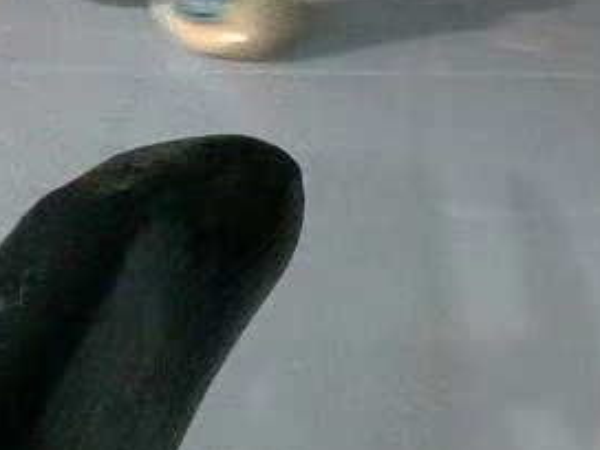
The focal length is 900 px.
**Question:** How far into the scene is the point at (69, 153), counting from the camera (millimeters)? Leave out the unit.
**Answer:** 285

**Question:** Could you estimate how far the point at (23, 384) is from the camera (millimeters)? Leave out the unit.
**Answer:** 64

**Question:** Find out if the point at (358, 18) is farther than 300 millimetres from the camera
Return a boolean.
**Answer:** True

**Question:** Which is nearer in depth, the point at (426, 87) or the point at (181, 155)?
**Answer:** point at (181, 155)

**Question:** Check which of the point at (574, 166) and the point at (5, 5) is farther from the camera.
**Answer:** point at (5, 5)

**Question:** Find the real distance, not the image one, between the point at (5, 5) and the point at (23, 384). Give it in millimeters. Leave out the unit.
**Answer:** 351

